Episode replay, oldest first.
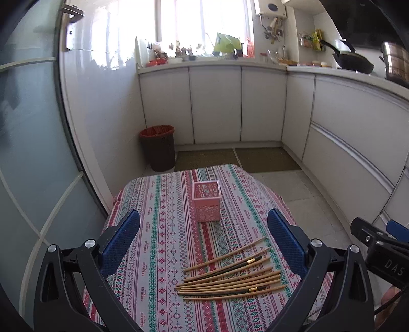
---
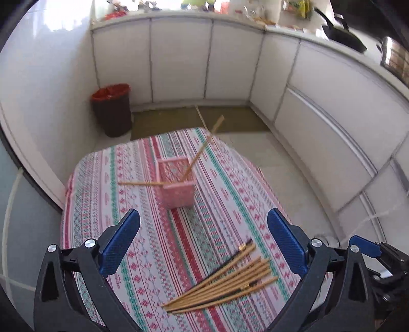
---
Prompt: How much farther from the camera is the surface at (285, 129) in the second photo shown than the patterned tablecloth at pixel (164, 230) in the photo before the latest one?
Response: 47.7 cm

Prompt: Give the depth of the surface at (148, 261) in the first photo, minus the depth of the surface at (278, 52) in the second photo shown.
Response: -40.8 cm

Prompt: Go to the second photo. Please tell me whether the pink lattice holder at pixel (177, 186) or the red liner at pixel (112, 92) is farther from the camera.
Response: the red liner

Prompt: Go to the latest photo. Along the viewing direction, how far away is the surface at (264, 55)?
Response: ~89.6 cm

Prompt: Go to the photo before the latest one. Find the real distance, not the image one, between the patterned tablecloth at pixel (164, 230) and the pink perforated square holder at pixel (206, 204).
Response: ~15.5 cm

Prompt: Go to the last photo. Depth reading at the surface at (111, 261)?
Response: ~6.2 cm

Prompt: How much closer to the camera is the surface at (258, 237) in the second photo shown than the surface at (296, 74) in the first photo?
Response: 54.4 cm

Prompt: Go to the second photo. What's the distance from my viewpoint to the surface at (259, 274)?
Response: ~27.1 cm

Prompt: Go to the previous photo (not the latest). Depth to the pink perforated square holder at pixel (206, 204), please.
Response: ~41.5 cm

